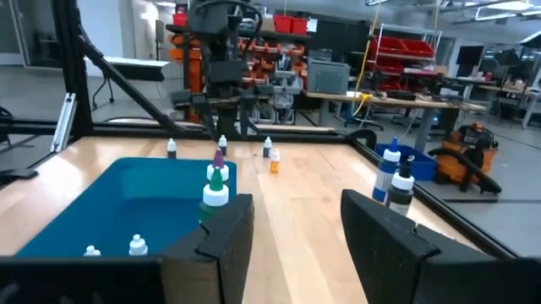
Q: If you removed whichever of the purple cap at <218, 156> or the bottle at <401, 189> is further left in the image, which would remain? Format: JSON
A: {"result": "the bottle"}
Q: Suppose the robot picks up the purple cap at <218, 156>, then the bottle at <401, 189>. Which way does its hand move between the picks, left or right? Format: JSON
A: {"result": "right"}
